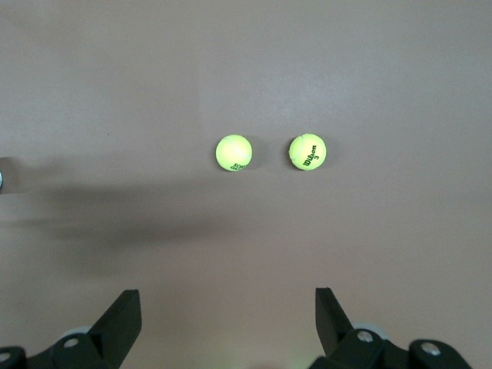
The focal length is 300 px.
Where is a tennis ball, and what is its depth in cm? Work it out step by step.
Position in the image: (233, 153)
Opposite edges: (234, 134), (234, 171)
Apparent size = 171 - 134 = 37 px
Real size ≈ 6.6 cm
Depth = focal length × real size / apparent size = 300 × 6.6 / 37 = 53.5 cm
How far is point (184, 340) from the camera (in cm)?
66.6
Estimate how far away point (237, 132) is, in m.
0.585
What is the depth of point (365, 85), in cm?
56.7
